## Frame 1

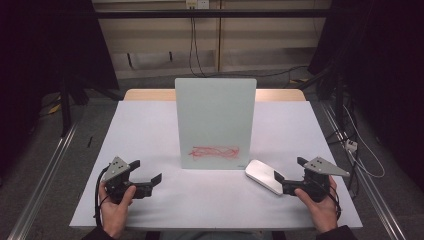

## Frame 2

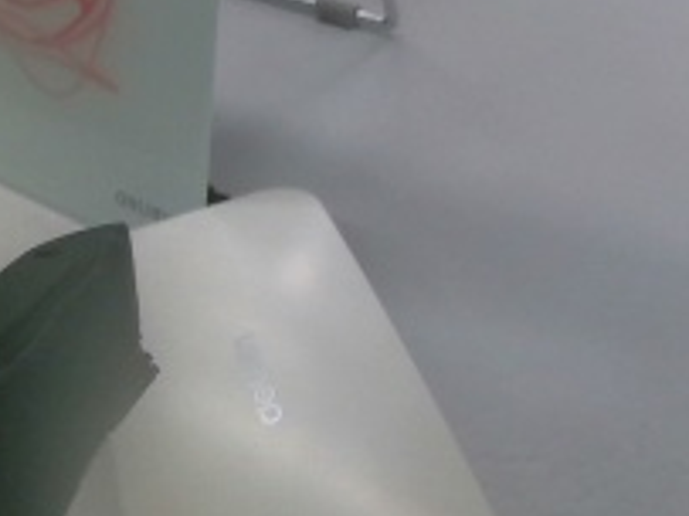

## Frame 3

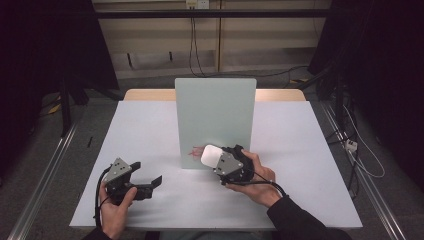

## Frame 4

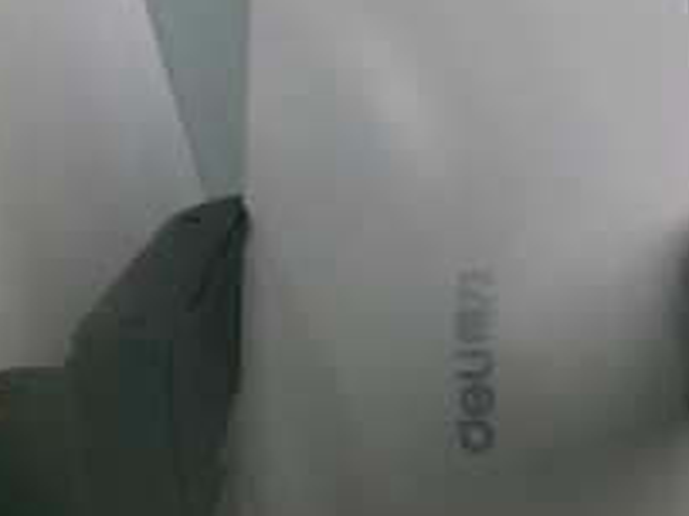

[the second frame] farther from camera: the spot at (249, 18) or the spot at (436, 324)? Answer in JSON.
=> {"value": "spot at (249, 18)"}
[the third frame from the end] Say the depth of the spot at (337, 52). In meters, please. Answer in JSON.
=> {"value_m": 0.291}
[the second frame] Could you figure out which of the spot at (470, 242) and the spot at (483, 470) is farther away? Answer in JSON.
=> {"value": "spot at (470, 242)"}
